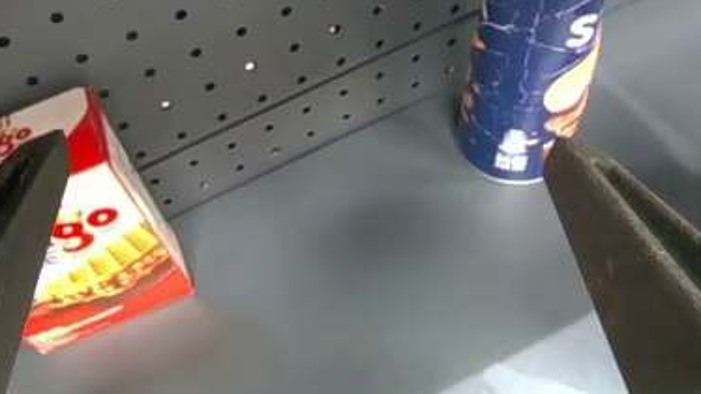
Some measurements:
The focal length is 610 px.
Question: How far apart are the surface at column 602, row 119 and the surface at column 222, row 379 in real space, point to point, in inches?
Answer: 10.6 inches.

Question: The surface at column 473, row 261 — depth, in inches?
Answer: 13.4 inches.

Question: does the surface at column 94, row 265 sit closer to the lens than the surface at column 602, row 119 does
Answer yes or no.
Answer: Yes.

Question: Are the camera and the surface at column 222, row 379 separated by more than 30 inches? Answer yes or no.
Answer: No.

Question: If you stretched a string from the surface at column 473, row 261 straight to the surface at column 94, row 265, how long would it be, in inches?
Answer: 7.8 inches.

